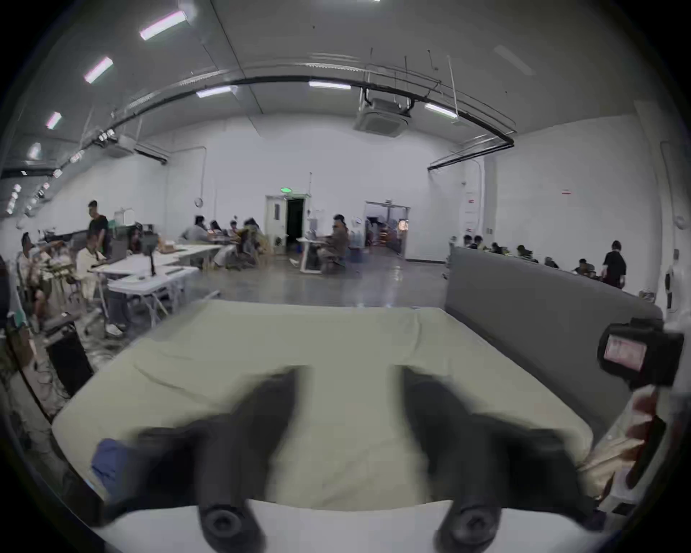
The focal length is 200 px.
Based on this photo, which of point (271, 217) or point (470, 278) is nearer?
point (470, 278)

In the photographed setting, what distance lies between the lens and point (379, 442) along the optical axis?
45.6 cm

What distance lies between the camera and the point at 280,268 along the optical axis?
4974mm

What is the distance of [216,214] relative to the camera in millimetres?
6261

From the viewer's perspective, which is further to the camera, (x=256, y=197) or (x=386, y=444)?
(x=256, y=197)

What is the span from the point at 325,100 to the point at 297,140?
172.9cm

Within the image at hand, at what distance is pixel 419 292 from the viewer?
12.706 feet

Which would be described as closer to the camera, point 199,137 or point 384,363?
point 384,363

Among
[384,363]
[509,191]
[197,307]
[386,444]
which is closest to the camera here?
[386,444]

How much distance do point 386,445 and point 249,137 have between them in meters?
8.442

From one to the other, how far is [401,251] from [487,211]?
3.731m

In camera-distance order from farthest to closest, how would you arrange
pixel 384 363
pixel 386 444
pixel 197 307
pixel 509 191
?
pixel 509 191 → pixel 197 307 → pixel 384 363 → pixel 386 444

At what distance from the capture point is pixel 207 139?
17.920 feet

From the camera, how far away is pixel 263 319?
117.4 centimetres

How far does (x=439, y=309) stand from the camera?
153.6 cm

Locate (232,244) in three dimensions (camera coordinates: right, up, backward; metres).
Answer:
(-2.727, 0.776, -4.414)

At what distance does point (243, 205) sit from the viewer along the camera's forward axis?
20.859 feet

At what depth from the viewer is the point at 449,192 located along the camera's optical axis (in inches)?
279.02

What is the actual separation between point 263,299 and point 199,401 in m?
2.533

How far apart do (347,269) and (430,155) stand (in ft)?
18.915

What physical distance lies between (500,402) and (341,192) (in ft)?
23.249

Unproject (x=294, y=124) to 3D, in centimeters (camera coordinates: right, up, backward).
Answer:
(-181.5, 545.2, -585.7)

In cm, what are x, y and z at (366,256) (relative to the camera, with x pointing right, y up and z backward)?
(75.4, 73.3, -730.6)
